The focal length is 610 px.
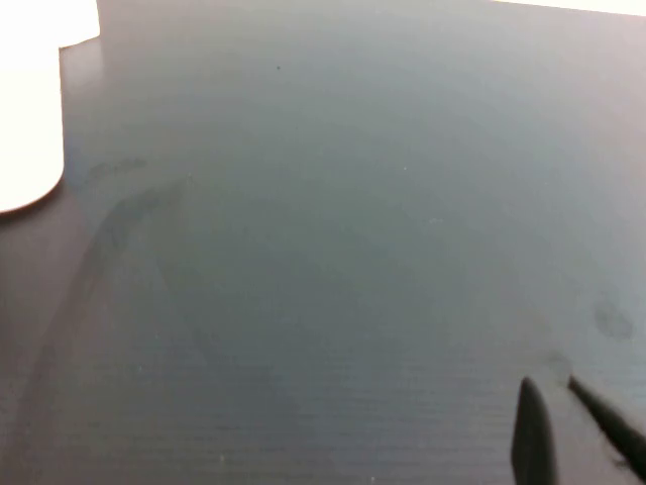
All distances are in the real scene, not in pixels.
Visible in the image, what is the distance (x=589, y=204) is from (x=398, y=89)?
113 mm

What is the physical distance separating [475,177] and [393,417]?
0.13 meters

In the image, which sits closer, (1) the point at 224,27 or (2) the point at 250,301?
(2) the point at 250,301

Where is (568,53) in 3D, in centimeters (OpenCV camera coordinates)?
(15.5, -12.0, 37.5)

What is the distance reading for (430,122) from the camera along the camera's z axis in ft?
0.97

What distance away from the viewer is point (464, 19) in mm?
400

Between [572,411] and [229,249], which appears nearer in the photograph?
[572,411]

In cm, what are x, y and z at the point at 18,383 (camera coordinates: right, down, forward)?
(-7.9, 3.6, 16.5)

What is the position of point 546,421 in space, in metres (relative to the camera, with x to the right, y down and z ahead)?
(0.036, 0.027, 0.096)

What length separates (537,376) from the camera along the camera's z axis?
187mm

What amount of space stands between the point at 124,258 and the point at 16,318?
3.8 centimetres

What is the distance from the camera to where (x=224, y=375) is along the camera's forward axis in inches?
6.85

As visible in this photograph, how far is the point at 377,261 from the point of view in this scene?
21.7 centimetres

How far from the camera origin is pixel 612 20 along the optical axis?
0.43 m

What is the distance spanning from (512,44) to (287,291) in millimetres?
258

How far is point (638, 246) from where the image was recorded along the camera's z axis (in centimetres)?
24.0

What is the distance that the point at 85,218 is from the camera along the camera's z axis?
21.7cm

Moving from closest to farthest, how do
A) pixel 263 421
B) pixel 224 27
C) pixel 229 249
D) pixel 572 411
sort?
pixel 572 411, pixel 263 421, pixel 229 249, pixel 224 27

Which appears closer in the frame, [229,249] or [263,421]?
[263,421]

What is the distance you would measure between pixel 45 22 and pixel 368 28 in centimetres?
18.1

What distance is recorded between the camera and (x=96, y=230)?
8.39 inches

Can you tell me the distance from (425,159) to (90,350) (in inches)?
6.41

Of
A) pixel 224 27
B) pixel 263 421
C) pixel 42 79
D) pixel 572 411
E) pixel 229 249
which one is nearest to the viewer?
pixel 572 411
